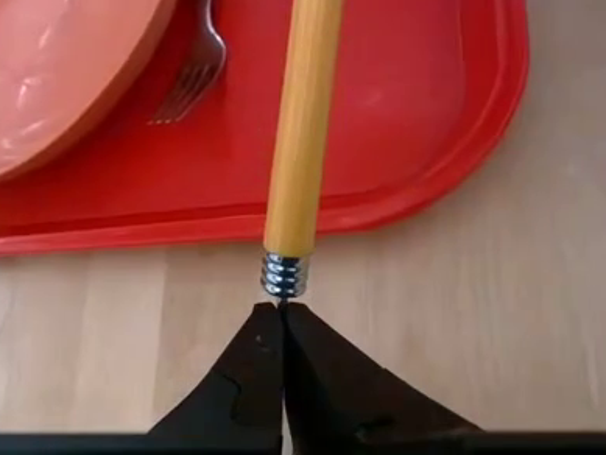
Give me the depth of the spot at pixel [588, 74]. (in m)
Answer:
0.201 metres
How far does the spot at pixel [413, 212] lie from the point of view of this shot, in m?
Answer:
0.189 metres
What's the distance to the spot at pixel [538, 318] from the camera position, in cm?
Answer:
18.0 centimetres
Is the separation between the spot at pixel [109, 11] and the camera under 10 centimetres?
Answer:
no
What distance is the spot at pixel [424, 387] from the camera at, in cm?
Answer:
18.4 centimetres
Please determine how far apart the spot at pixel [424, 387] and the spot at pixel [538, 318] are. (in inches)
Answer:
1.7 inches
